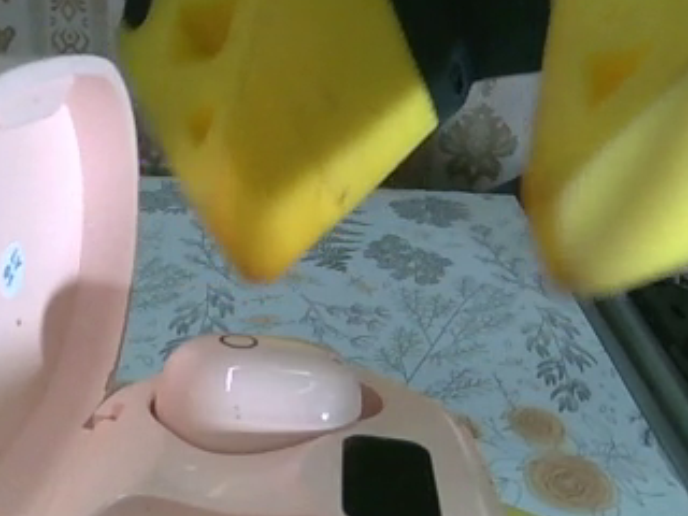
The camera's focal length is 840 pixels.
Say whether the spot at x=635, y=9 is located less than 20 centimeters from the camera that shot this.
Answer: Yes
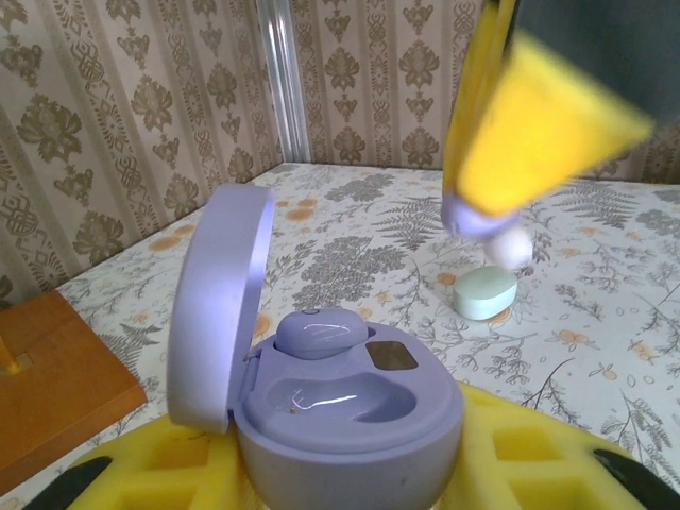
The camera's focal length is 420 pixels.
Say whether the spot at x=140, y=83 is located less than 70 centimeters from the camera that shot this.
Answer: Yes
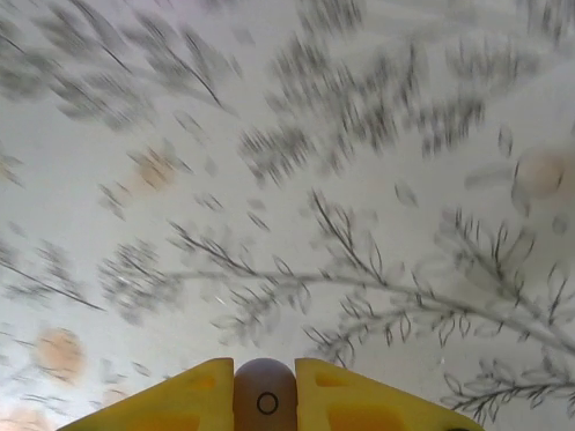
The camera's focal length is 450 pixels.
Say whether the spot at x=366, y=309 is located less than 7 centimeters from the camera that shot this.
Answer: No
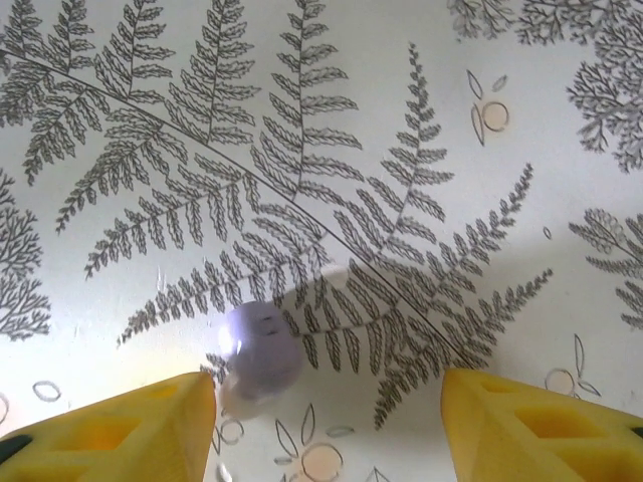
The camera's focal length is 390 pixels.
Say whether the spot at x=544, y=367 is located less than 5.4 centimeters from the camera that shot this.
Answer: No
